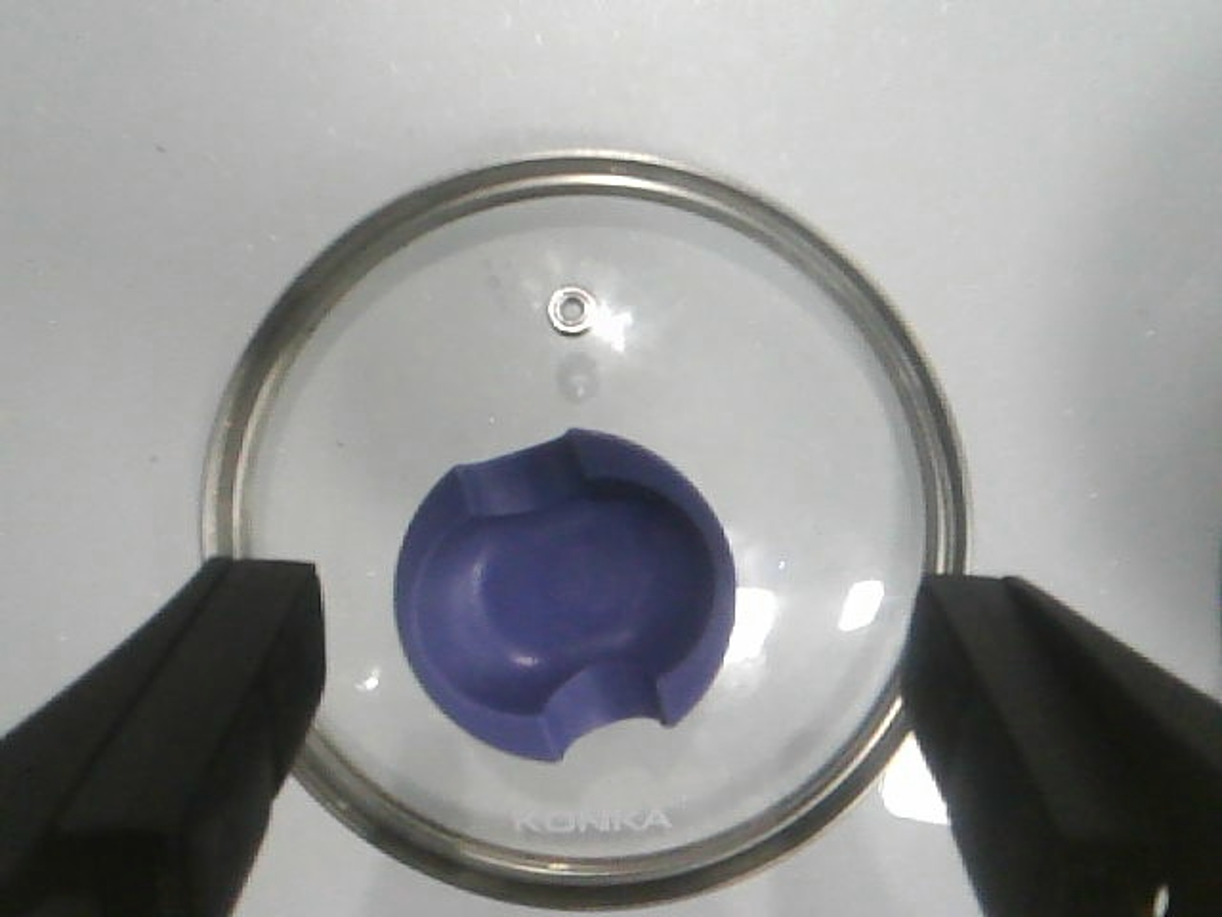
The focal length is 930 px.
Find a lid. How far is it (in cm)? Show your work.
Pixel: (583, 396)
Edges: (453, 177), (738, 874)
Size in the image = sqrt((738 - 453)^2 + (874 - 177)^2) = 753 px
Actual size: about 17.4 cm
Distance from the camera = focal length * actual size / size in the image = 930 * 17.4 / 753 = 21.5 cm
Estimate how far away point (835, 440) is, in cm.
21.9
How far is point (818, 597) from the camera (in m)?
0.222
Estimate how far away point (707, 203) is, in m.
0.212
